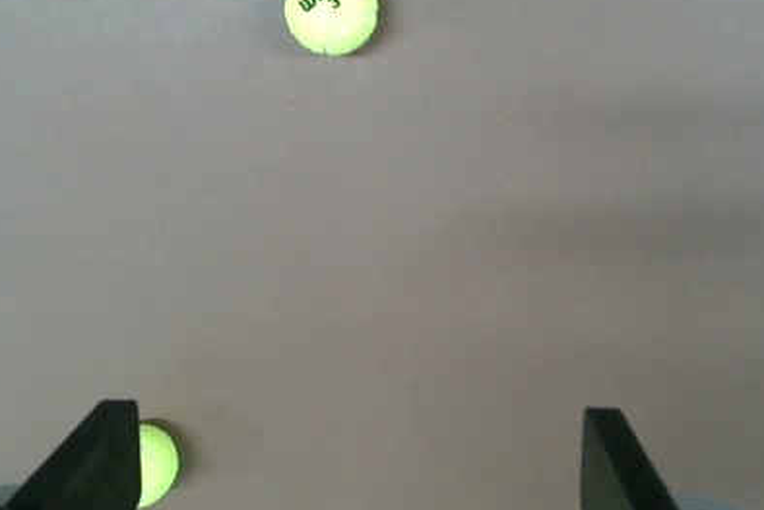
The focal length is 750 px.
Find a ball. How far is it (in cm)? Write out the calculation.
Location: (330, 8)
Opposite edges: (284, 9), (379, 9)
Size in the image = 379 - 284 = 95 px
Real size ≈ 7.0 cm
Distance from the camera = focal length * real size / size in the image = 750 * 7.0 / 95 = 55.3 cm
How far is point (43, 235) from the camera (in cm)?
64.1
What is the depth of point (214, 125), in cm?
61.8
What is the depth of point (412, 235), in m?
0.63
